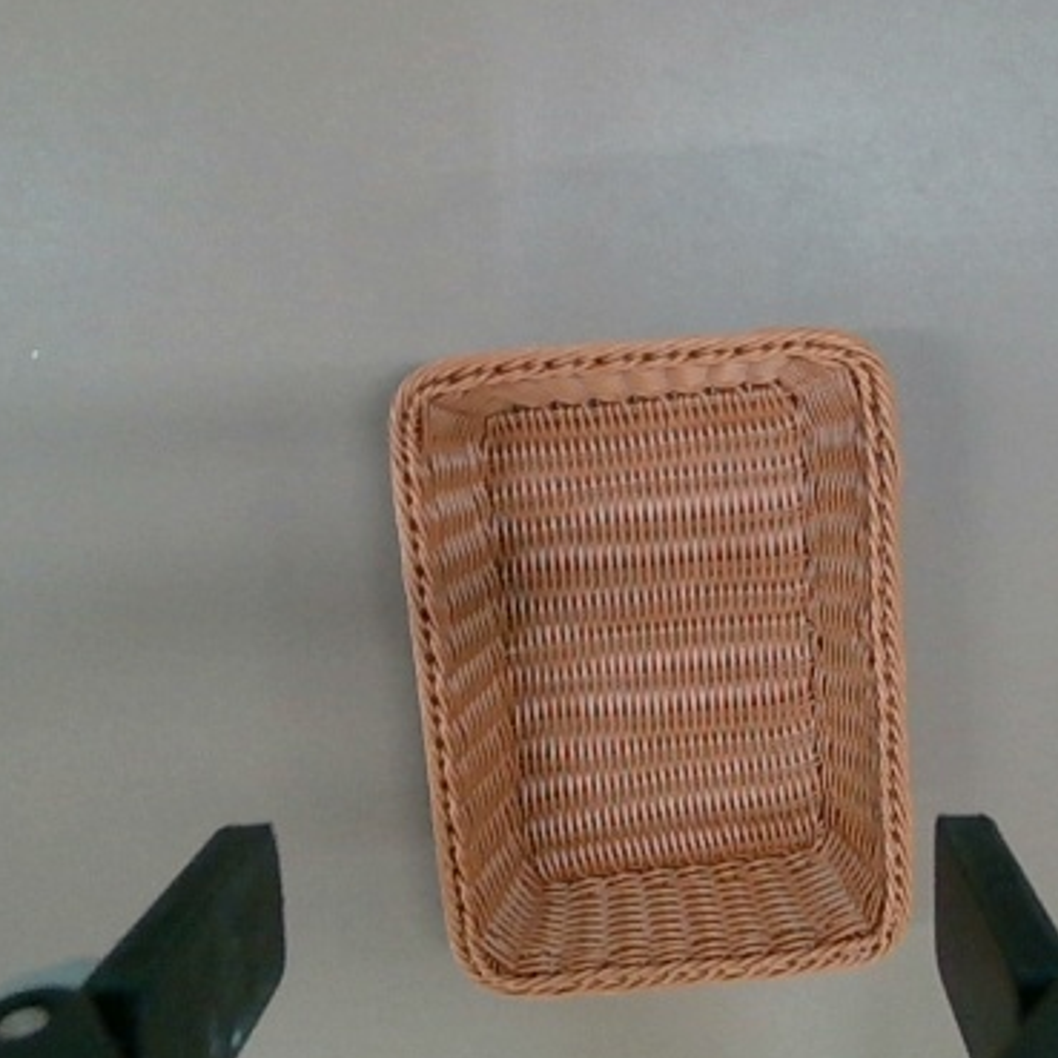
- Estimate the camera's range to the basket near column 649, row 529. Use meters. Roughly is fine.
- I'd say 0.60 m.
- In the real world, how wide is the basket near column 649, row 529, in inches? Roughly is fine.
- Approximately 9 in.
